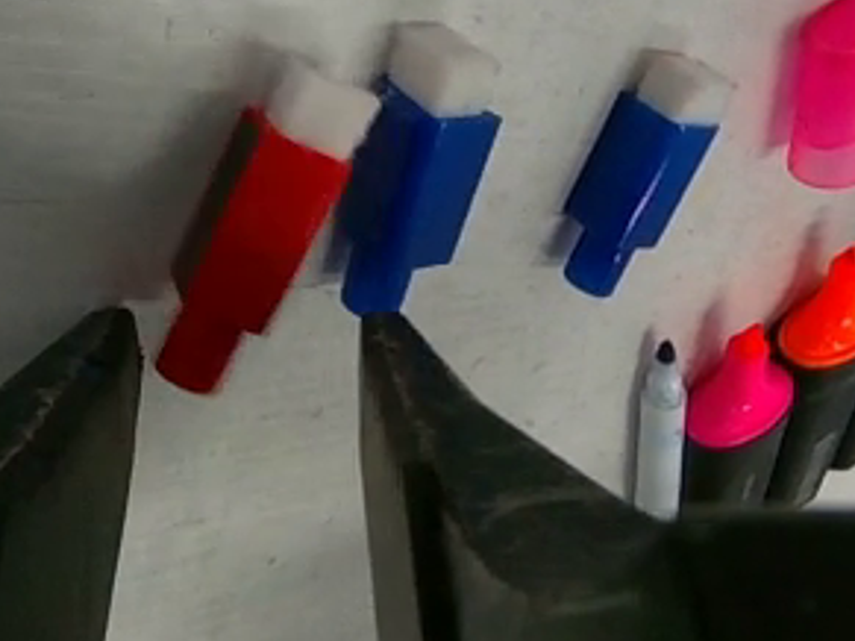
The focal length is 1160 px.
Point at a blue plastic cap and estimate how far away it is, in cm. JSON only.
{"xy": [641, 166], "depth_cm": 17.8}
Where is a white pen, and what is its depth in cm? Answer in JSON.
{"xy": [662, 398], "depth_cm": 23.3}
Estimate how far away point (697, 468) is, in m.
0.253
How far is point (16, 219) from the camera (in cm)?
13.3
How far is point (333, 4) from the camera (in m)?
0.140
